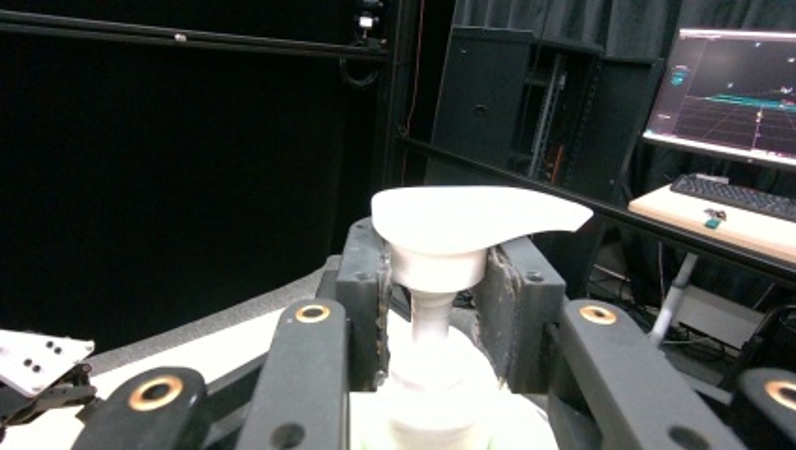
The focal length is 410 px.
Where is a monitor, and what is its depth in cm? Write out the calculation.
Position in the image: (721, 115)
Edge pixels: (719, 157), (725, 31)
Apparent span = sqrt((725 - 719)^2 + (157 - 31)^2) = 126 px
Physical span ≈ 36.7 cm
Depth = focal length * physical span / apparent span = 410 * 36.7 / 126 = 119.4 cm
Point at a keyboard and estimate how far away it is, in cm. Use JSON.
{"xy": [753, 201], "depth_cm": 117.3}
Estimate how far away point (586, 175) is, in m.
1.73
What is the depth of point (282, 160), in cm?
141.2
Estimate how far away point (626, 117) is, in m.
1.43
